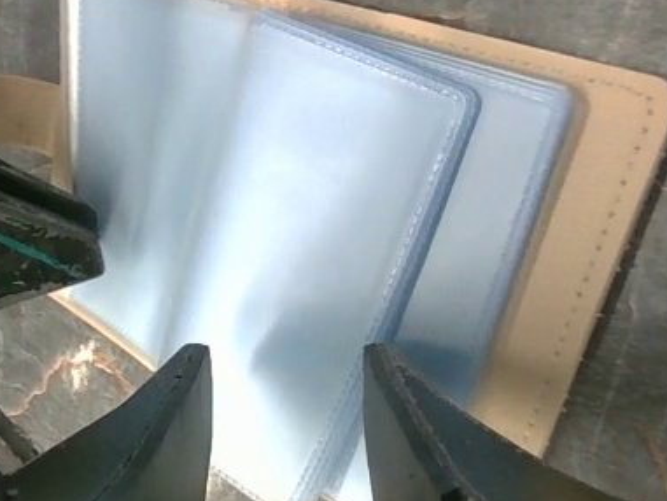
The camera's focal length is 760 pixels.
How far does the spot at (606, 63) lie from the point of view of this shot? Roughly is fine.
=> Its depth is about 5 inches.
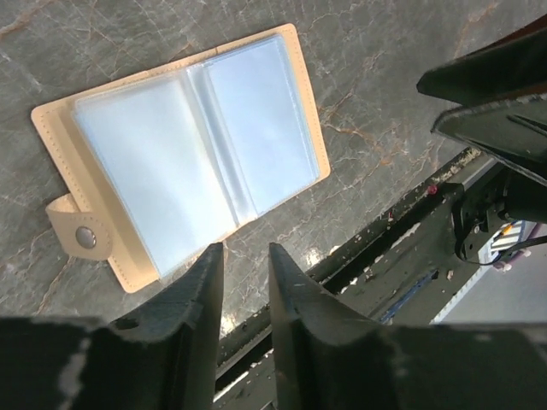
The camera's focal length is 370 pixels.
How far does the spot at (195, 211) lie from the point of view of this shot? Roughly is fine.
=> Its depth is about 8 inches.
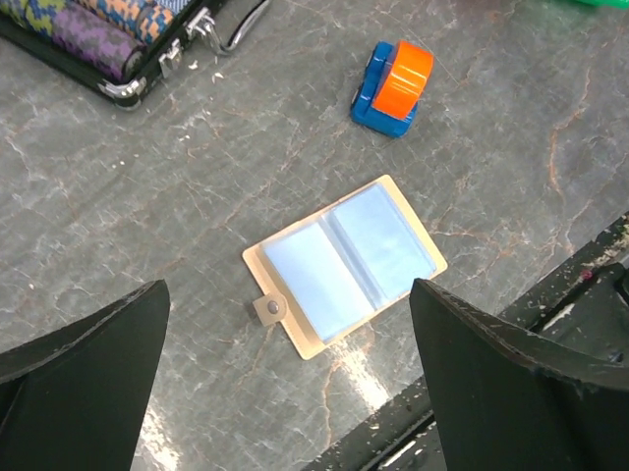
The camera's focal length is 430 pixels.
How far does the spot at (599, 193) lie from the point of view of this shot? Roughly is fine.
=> Its depth is about 18 inches.
